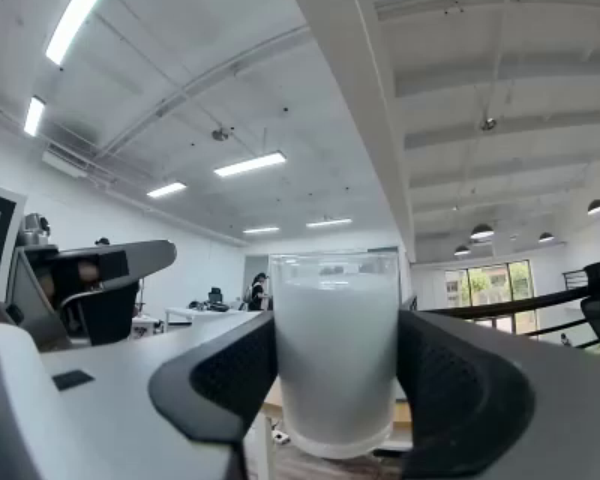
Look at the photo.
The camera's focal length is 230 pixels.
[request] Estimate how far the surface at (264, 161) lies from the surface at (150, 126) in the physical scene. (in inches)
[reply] about 82.4in
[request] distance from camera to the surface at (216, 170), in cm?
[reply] about 332.7cm
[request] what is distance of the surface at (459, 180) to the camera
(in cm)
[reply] about 444.7cm
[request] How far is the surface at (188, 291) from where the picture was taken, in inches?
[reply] about 258.9in
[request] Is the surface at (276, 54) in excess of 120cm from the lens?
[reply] yes
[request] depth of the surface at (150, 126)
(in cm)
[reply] about 312.8cm
